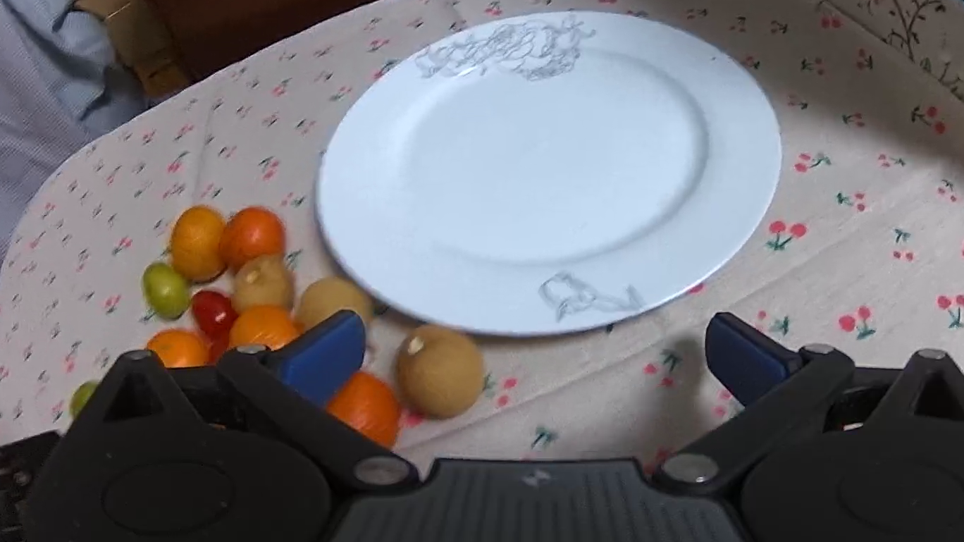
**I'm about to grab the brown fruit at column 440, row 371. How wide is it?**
Around 2.9 cm, I'd say.

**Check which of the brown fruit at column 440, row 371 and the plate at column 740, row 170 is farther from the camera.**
The plate is the more distant one.

